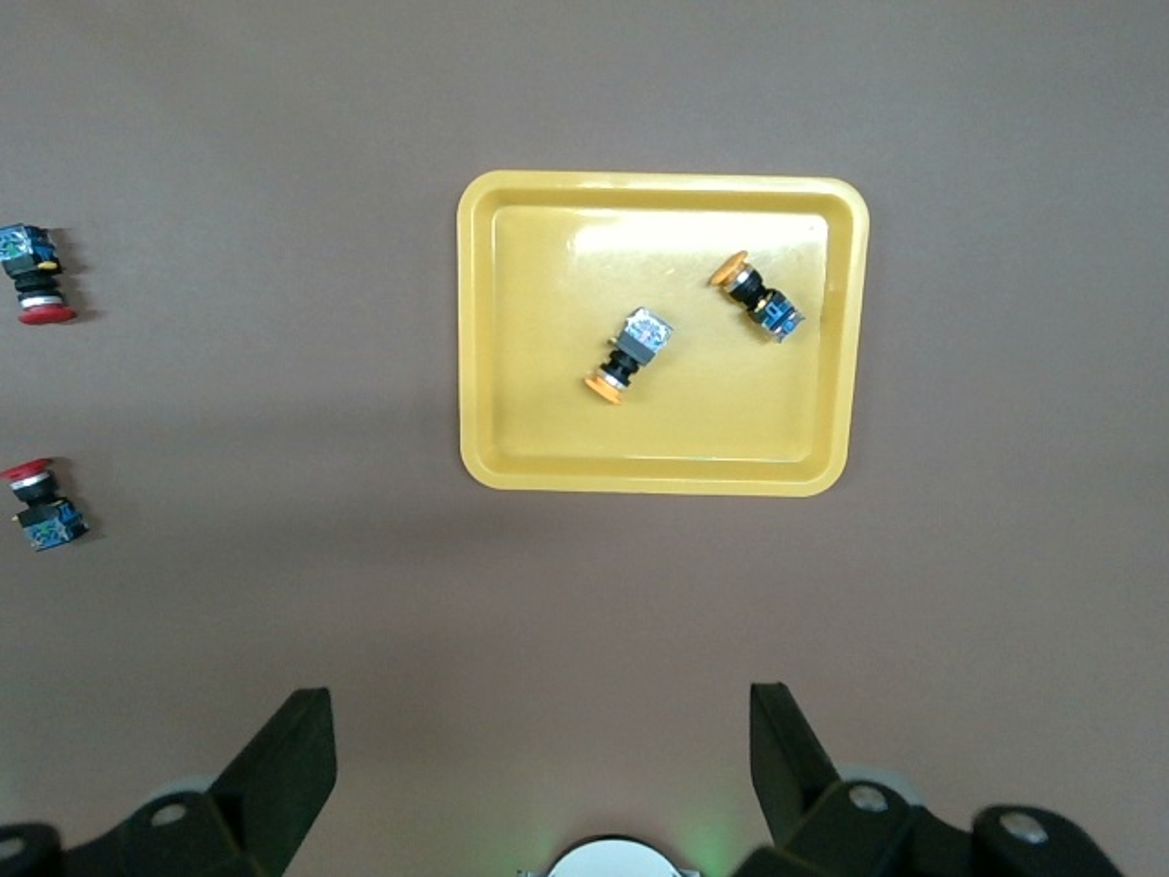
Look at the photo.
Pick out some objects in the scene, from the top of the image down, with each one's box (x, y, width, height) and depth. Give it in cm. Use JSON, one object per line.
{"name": "yellow plastic tray", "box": [458, 172, 410, 325], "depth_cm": 60.5}
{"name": "blue motor with orange wheel", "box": [711, 250, 93, 92], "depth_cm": 56.8}

